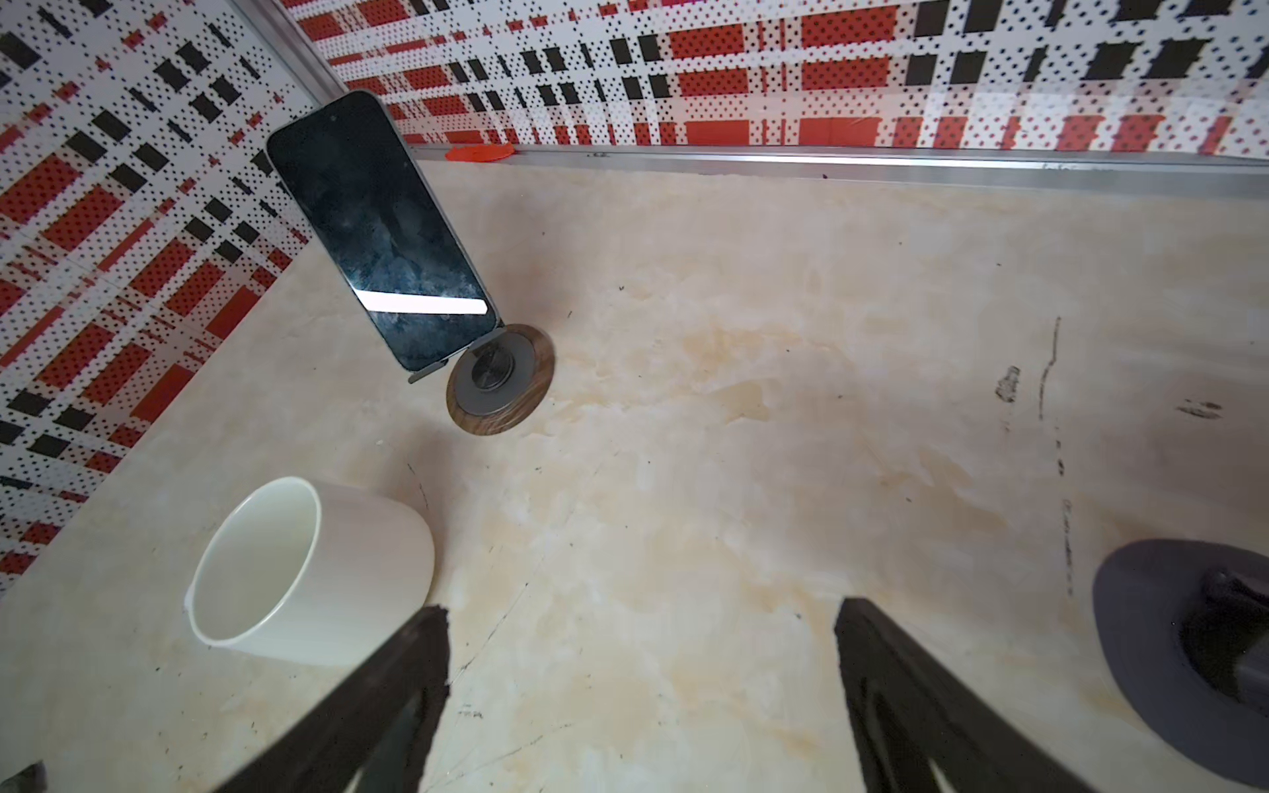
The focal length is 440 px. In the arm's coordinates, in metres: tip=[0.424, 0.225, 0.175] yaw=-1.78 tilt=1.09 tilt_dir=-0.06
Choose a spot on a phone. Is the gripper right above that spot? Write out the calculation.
Phone: at (341, 158)
Where the gripper would land: (730, 689)
Error right in the image: about -0.180 m
Error up in the image: about 0.241 m
Image right, in the arm's axes = (cos(yaw), sin(yaw)) = (cos(-1.78), sin(-1.78)) = (-0.208, -0.978)
Image up, in the arm's axes = (-sin(yaw), cos(yaw)) = (0.978, -0.208)
Move = error right * image right + error up * image up = -0.180 * (-0.208, -0.978) + 0.241 * (0.978, -0.208) = (0.273, 0.126) m
Target = tip + move = (0.424, 0.225) + (0.273, 0.126) = (0.697, 0.351) m
Length of the move = sqrt(0.273^2 + 0.126^2) = 0.301 m
Lined up (within 0.02 m)? 0.301 >= 0.02, so no
